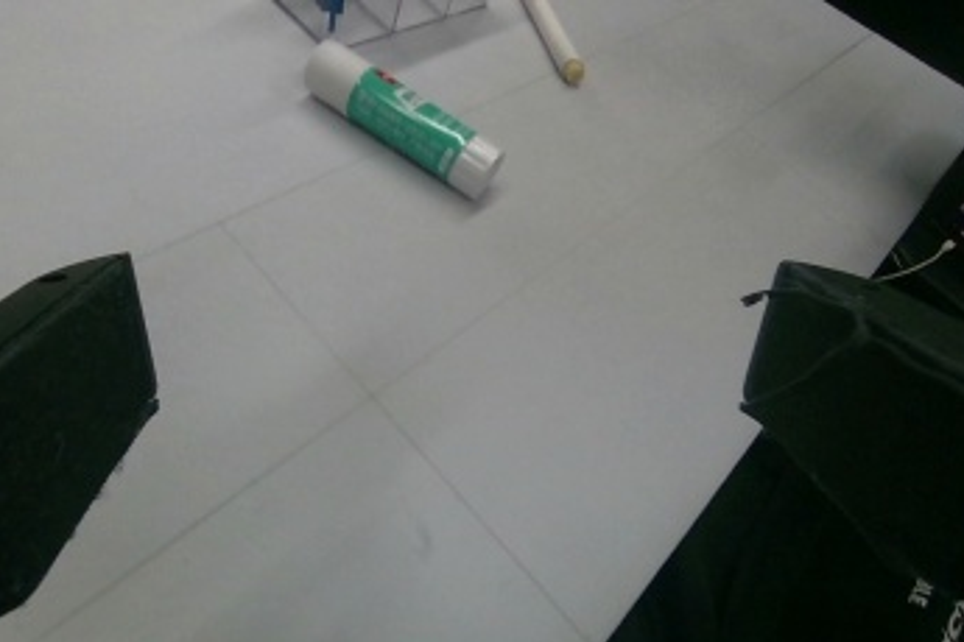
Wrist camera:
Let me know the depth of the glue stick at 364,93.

Approx. 267 millimeters.

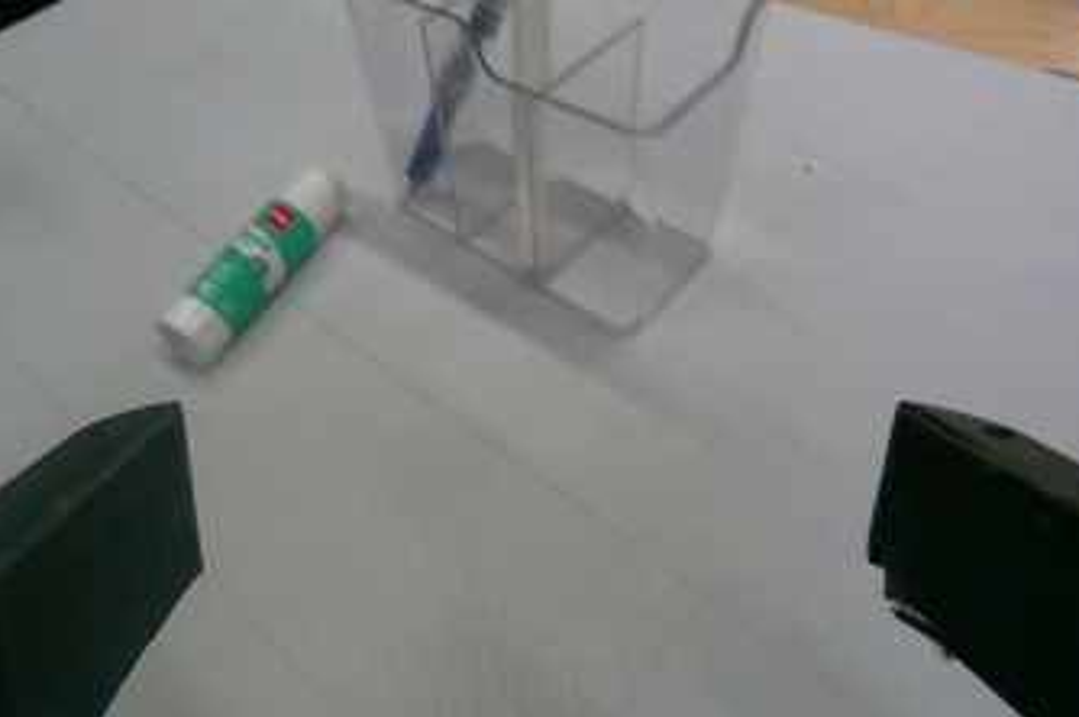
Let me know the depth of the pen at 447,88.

Approx. 231 millimeters.

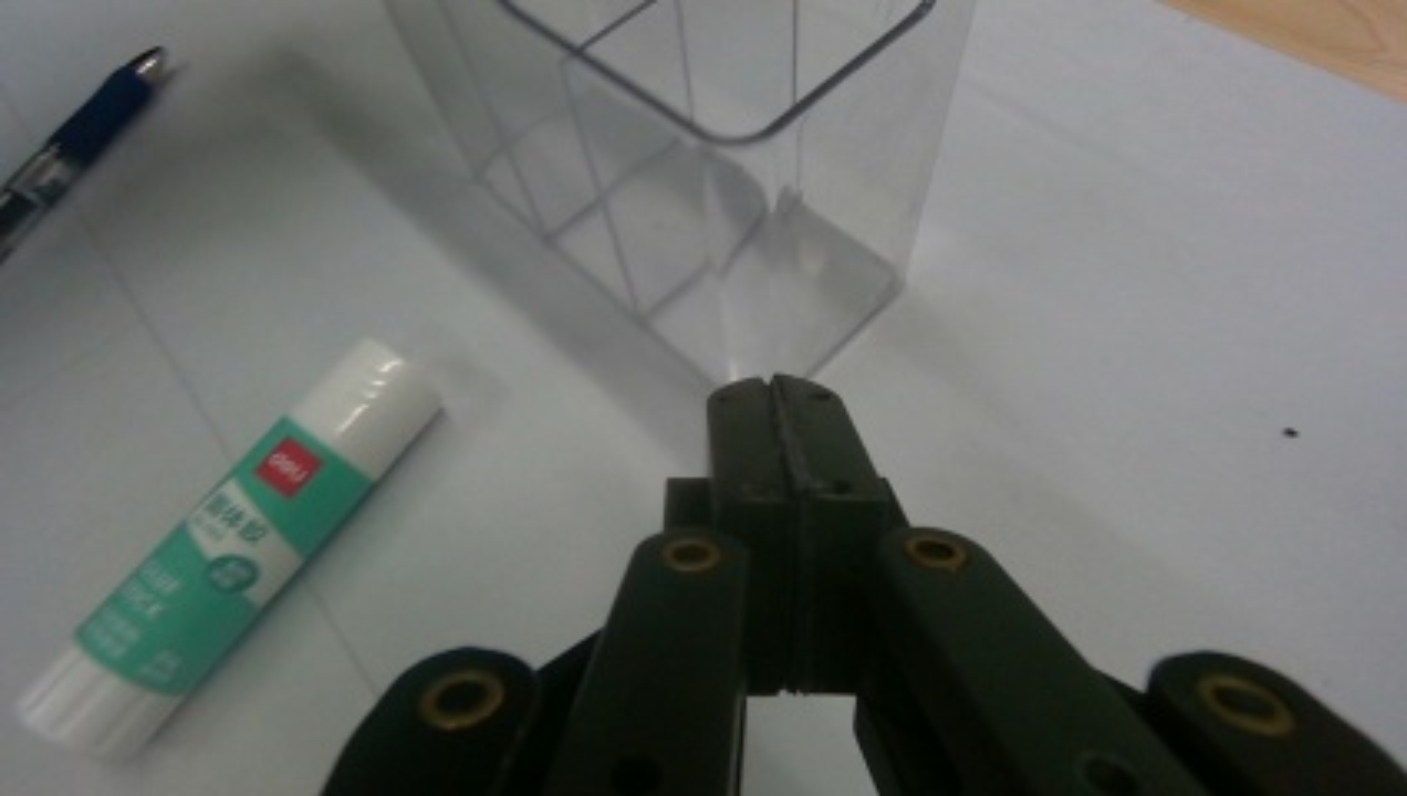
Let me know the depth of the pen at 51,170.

Approx. 234 millimeters.

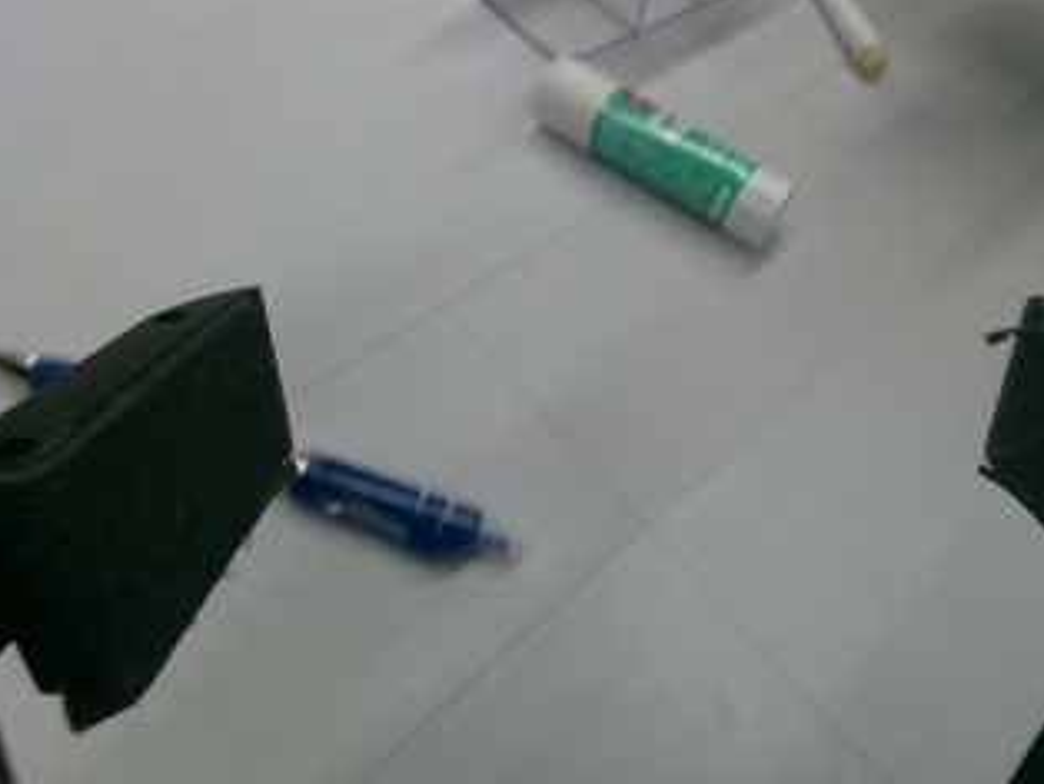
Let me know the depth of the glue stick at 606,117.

Approx. 250 millimeters.

